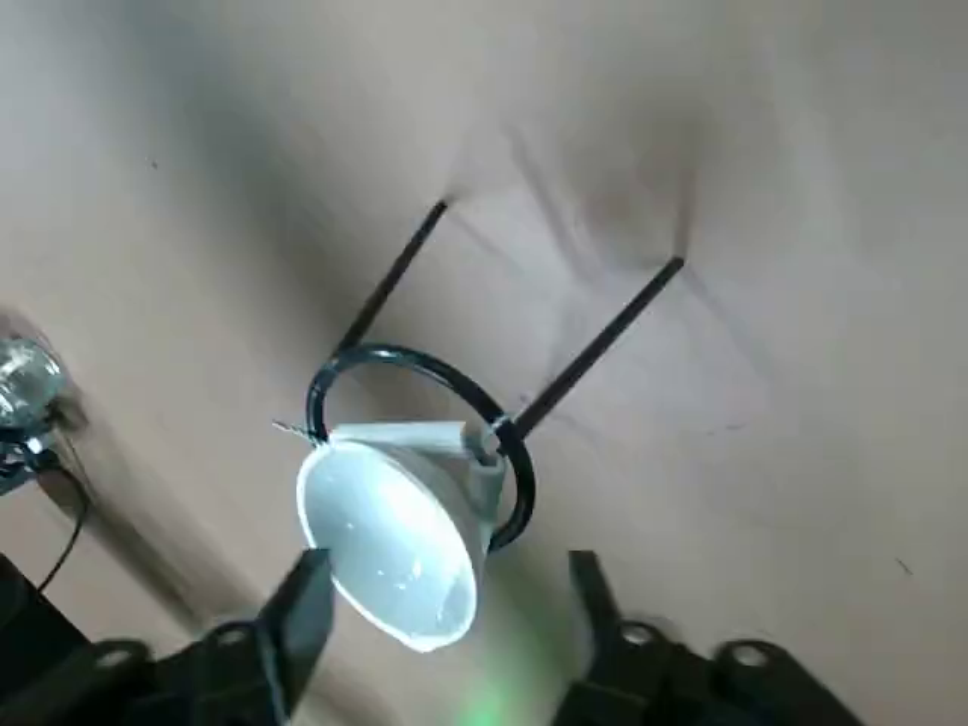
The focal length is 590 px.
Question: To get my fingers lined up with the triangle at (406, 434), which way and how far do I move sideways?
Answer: Left by 14 millimeters

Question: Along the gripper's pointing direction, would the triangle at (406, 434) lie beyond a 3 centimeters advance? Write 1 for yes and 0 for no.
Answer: 0

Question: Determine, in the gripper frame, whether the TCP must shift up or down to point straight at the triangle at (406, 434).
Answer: Up

